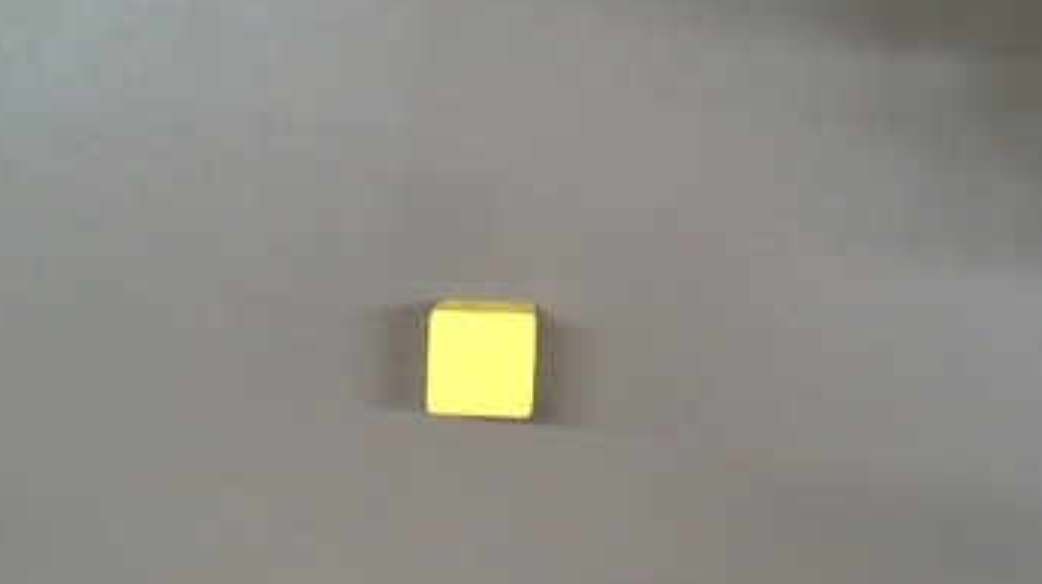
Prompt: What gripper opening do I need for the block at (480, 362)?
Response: 5.3 centimeters.

